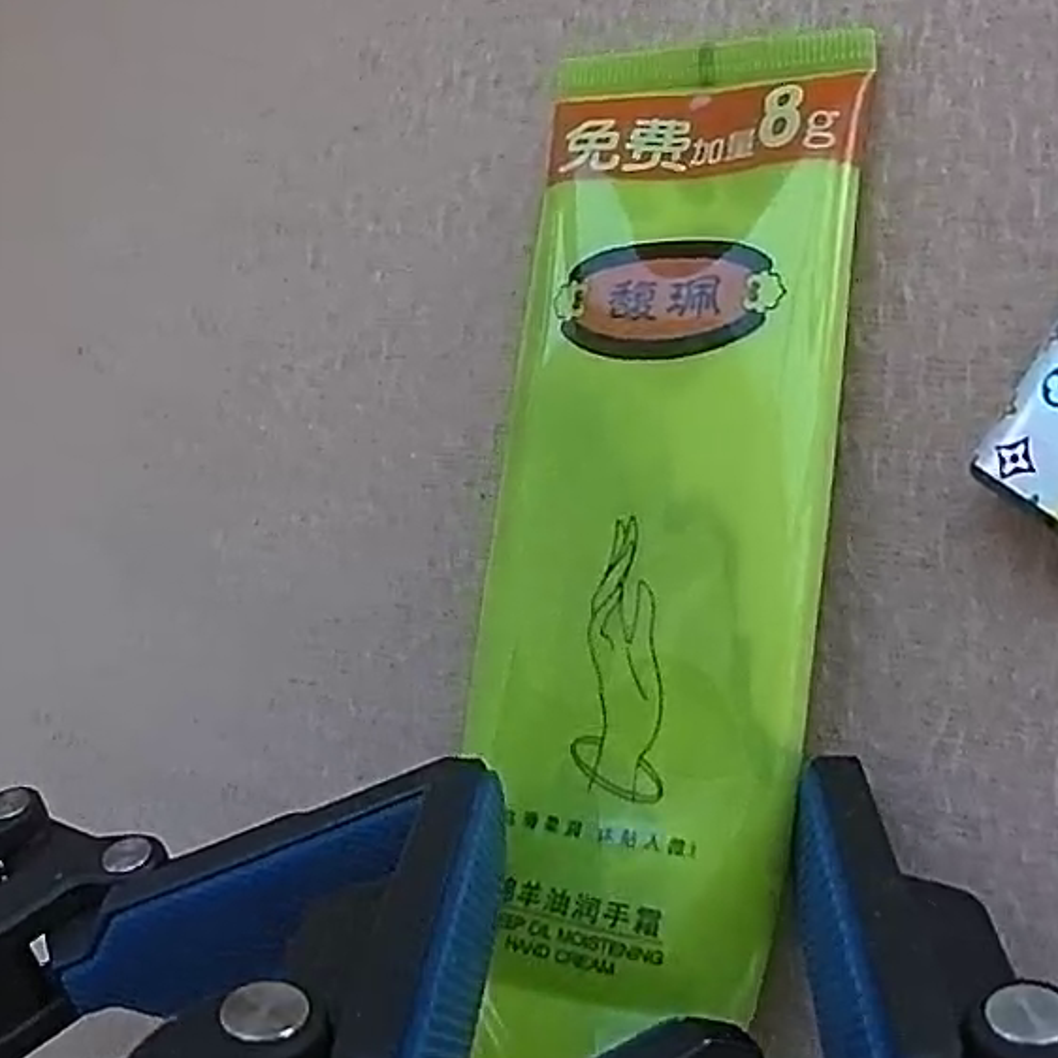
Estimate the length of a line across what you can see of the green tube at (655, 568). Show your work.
True span ≈ 4.0 cm
Edge pixels: (492, 551), (820, 587)
Apparent span = sqrt((820 - 492)^2 + (587 - 551)^2) = 330 px
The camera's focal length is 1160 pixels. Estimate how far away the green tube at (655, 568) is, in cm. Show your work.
Depth = focal length * true span / apparent span = 1160 * 4.0 / 330 = 14.1 cm
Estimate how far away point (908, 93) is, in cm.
13.8
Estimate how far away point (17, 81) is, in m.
0.270
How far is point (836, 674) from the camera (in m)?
0.131
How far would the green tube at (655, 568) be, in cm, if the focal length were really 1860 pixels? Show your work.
Depth = focal length * true span / apparent span = 1860 * 4.0 / 330 = 22.5 cm
